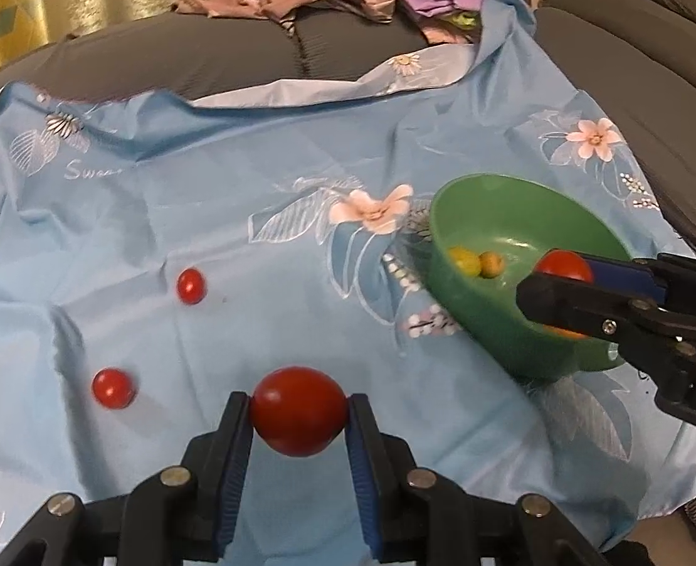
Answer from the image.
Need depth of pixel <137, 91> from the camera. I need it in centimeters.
44.6 cm or so.
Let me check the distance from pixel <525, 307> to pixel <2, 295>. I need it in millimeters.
Close to 440 mm.
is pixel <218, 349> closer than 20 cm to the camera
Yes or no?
no
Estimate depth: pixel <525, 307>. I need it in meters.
Somewhere near 0.132 m.
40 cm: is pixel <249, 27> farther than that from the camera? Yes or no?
yes
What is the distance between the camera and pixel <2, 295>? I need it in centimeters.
Around 27.5 cm.
